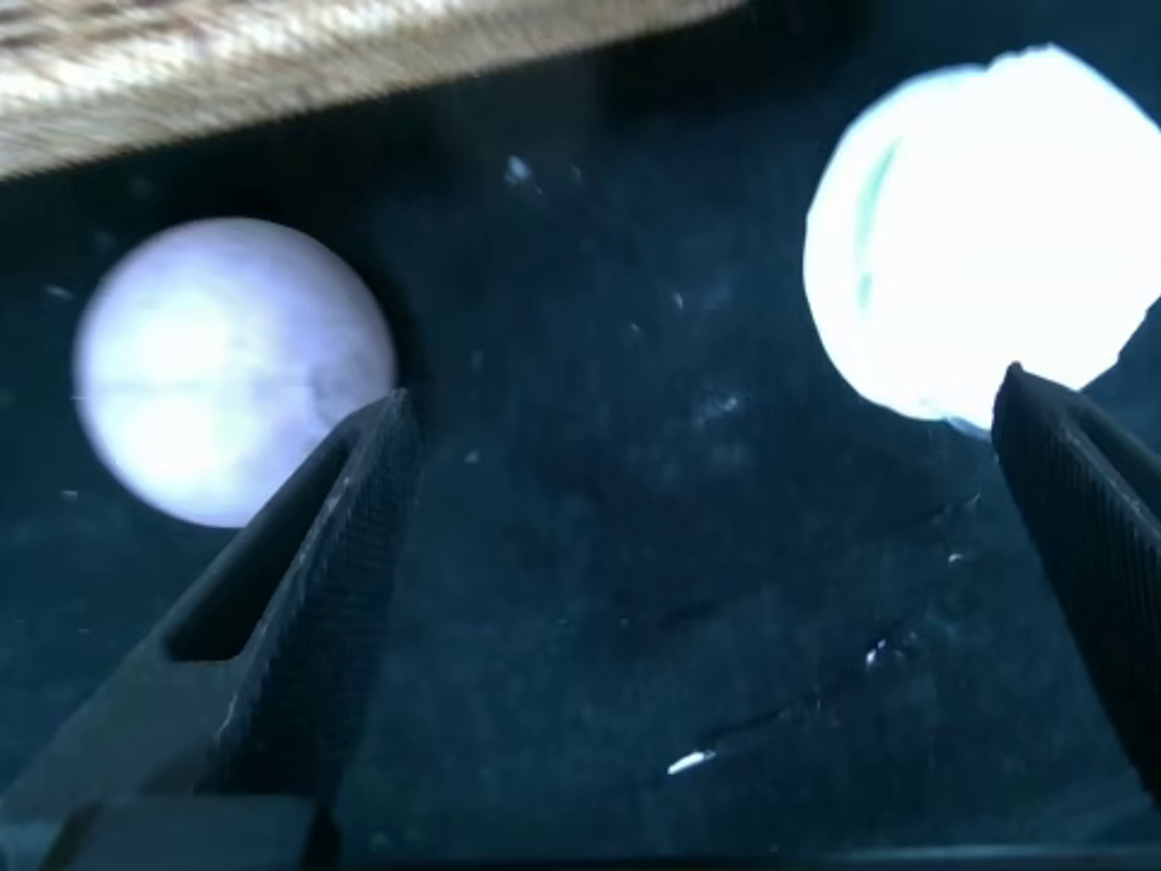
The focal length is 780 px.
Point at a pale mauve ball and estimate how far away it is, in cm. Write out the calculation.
Pixel: (235, 349)
Edges: (107, 463), (330, 255)
Span in pixels = √((330 − 107)² + (463 − 255)²) = 305 px
Real span ≈ 6.4 cm
Distance from the camera = focal length × real span ÷ span in pixels = 780 × 6.4 ÷ 305 = 16.4 cm
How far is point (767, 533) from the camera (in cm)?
25.2
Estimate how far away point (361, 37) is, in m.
0.14
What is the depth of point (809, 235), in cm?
23.1
